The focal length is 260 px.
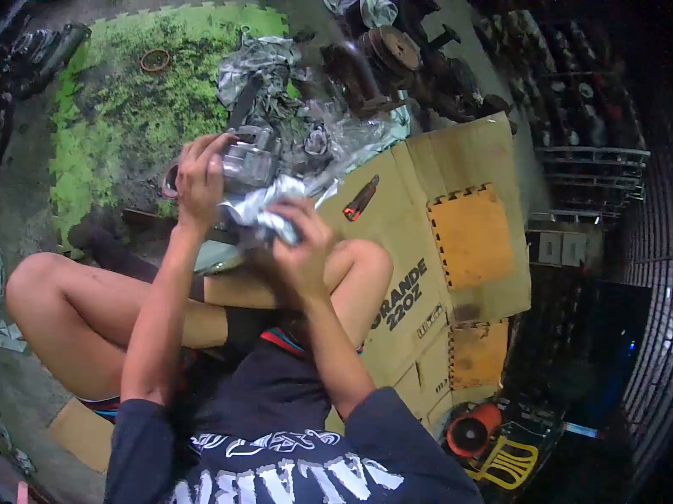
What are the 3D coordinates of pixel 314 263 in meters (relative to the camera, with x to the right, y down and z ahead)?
(-0.029, 0.015, 0.336)

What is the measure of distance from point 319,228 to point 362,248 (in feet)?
0.74

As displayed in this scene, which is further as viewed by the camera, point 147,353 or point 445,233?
point 445,233

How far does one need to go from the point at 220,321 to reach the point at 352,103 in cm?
58.3

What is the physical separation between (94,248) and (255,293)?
13.18 inches

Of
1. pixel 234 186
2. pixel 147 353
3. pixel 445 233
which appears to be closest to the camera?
pixel 147 353

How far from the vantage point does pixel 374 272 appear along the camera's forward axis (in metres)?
0.53

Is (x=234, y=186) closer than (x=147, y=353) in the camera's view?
No

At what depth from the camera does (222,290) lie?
0.43m

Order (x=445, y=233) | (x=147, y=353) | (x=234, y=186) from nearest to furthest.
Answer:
1. (x=147, y=353)
2. (x=234, y=186)
3. (x=445, y=233)

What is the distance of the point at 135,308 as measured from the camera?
0.867 ft

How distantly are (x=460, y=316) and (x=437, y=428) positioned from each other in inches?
30.12

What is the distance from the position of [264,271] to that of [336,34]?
0.73 metres

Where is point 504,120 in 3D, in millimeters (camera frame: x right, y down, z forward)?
(560, -432, 637)

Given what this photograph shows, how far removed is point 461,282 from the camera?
0.96 m

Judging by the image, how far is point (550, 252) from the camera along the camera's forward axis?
5.666 ft

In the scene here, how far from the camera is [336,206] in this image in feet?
2.06

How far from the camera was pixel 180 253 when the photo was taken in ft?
1.00

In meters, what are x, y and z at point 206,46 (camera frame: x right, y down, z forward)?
(-0.278, -0.471, 0.388)

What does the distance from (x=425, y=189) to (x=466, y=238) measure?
256 millimetres

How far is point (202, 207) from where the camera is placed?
31.7 centimetres

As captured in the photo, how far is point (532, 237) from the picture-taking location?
5.998ft
